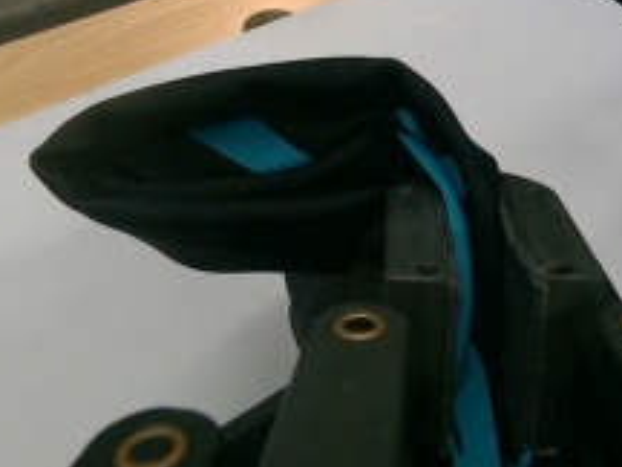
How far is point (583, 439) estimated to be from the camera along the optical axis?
0.07 metres

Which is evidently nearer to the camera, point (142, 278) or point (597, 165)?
point (142, 278)

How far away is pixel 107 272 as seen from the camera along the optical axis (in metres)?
0.34

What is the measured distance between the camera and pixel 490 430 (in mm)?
85

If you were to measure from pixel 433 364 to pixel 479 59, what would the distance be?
403 millimetres

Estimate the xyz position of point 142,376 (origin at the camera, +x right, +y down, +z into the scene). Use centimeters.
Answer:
(-7.7, 6.6, 31.1)

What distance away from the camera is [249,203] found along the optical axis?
0.398 feet

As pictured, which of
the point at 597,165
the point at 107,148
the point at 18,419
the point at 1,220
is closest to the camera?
the point at 107,148

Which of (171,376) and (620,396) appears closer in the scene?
(620,396)

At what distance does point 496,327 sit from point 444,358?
17mm

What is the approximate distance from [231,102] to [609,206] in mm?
319

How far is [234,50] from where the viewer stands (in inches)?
17.17

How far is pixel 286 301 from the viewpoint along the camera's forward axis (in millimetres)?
331

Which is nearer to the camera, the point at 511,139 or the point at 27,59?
the point at 511,139

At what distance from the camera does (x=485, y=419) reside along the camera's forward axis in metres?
0.09

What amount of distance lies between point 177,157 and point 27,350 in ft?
0.75

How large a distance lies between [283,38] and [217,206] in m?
0.35

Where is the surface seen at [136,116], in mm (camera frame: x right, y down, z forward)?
(-32, -22, 121)

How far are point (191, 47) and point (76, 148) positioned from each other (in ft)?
1.19

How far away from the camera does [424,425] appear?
0.261ft

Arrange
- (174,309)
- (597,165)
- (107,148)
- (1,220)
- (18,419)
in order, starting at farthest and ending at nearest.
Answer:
1. (597,165)
2. (1,220)
3. (174,309)
4. (18,419)
5. (107,148)

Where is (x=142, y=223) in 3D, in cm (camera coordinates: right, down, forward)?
(-3.1, -0.2, 12.4)

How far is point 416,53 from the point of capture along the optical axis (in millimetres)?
440
